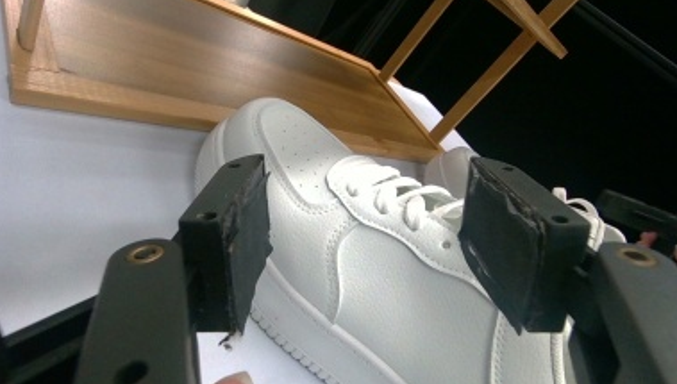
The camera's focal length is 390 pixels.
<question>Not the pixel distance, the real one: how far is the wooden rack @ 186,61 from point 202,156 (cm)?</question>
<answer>11.9</answer>
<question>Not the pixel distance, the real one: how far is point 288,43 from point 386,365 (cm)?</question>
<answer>40.4</answer>
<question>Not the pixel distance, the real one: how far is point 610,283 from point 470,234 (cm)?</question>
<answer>4.5</answer>
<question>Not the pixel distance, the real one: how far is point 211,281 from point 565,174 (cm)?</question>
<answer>132.3</answer>
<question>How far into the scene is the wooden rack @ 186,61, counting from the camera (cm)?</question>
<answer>30.5</answer>
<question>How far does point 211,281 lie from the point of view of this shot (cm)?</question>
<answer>7.9</answer>
